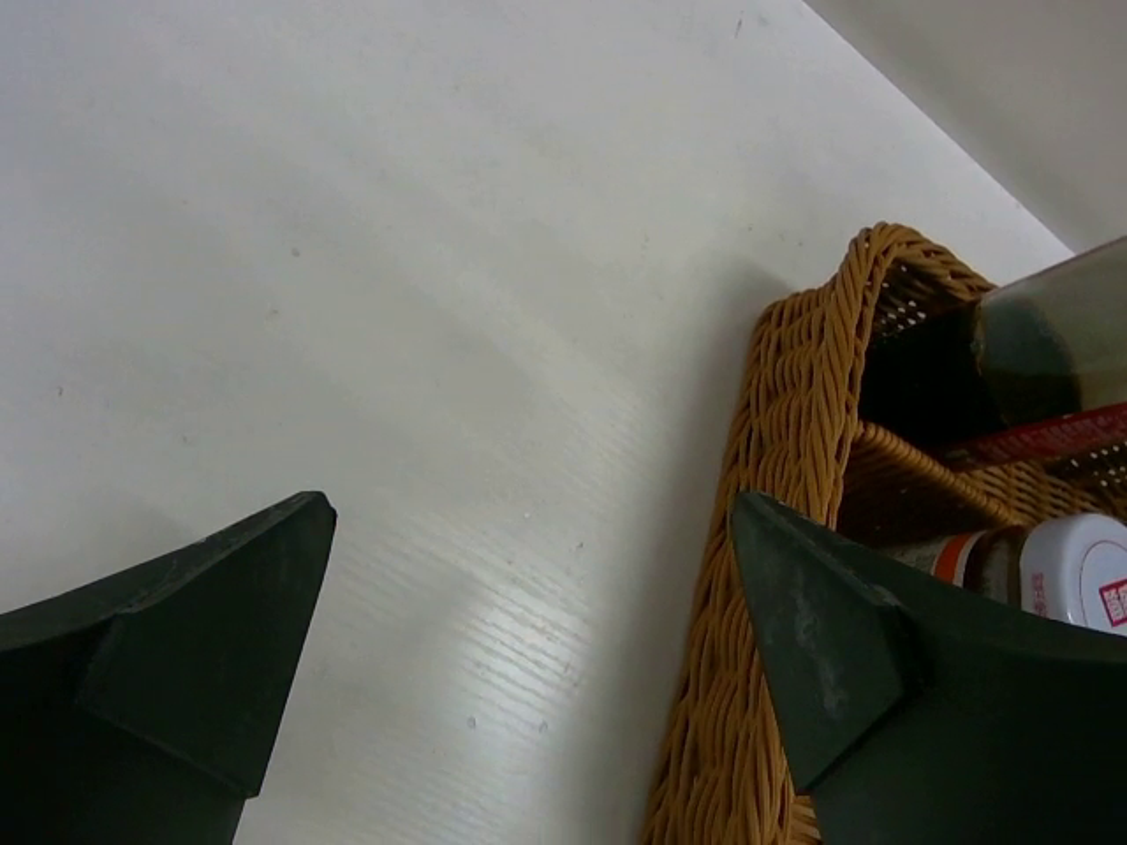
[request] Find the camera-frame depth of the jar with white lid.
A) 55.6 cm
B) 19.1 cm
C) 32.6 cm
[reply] B
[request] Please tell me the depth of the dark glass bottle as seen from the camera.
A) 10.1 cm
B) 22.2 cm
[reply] B
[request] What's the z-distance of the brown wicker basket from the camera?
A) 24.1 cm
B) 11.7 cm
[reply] A
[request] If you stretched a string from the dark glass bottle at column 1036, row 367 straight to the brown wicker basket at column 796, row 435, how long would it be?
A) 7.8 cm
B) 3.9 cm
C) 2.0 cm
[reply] A
